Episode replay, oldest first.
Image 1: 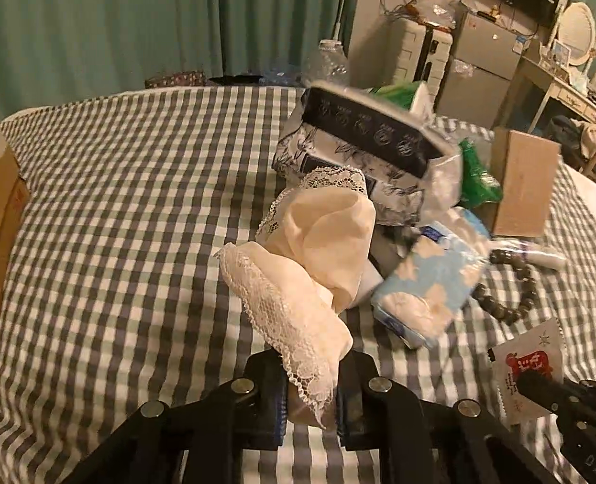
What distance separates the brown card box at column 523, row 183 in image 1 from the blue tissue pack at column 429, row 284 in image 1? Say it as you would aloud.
One hundred fifty-three millimetres.

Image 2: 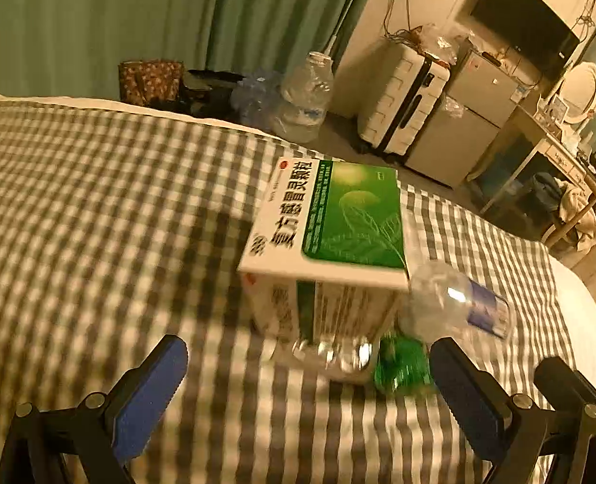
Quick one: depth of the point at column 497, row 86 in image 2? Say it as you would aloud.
One thousand fifty millimetres.

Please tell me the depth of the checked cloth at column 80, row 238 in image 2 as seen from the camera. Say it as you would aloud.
One hundred seventy-one millimetres.

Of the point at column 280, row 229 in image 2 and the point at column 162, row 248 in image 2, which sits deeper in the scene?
The point at column 162, row 248 in image 2.

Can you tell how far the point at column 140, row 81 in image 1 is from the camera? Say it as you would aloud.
One thousand fifty-six millimetres.

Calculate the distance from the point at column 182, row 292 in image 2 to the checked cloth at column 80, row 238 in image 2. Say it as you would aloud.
Ninety-two millimetres.

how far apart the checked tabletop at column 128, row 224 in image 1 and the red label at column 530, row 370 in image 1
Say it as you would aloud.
Three hundred twenty-eight millimetres.

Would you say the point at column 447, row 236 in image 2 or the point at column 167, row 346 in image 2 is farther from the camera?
The point at column 447, row 236 in image 2.

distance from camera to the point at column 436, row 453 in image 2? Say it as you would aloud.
One hundred forty-four millimetres.

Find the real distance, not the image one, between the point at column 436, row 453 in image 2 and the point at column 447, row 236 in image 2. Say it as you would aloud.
Two hundred six millimetres.

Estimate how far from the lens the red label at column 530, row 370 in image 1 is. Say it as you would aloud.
One hundred twenty-eight millimetres.

